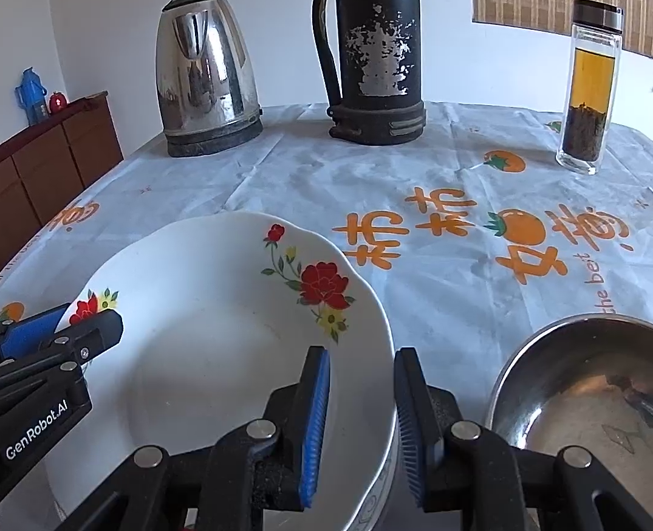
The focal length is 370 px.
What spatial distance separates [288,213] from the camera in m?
0.347

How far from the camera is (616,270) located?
0.776ft

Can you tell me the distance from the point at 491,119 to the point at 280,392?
58.0cm

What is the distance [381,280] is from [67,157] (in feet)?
7.308

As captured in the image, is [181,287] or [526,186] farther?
[526,186]

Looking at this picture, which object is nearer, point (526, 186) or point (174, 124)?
point (526, 186)

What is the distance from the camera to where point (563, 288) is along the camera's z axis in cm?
23.2

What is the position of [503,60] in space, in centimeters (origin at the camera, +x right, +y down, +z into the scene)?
(79.1, -93.9, 137.5)

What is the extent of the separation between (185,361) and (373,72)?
385mm

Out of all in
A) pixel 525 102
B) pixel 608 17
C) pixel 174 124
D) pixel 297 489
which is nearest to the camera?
pixel 297 489

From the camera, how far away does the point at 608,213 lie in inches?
11.75

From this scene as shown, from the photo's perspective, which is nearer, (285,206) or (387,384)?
(387,384)

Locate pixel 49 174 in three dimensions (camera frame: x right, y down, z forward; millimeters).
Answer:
(-1558, -492, 1615)

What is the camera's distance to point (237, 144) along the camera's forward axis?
519mm

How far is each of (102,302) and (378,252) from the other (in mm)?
199

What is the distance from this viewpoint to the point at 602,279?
23.2 centimetres

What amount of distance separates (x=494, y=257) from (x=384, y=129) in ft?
0.827

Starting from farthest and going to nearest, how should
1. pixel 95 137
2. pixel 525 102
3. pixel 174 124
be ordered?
pixel 95 137 > pixel 525 102 > pixel 174 124

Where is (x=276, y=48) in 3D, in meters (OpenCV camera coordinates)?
(-0.260, -1.046, 1.580)

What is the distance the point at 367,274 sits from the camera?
0.268 meters

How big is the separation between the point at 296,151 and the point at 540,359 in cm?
40.6

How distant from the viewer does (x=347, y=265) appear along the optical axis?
15.6cm

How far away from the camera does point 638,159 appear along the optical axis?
405mm
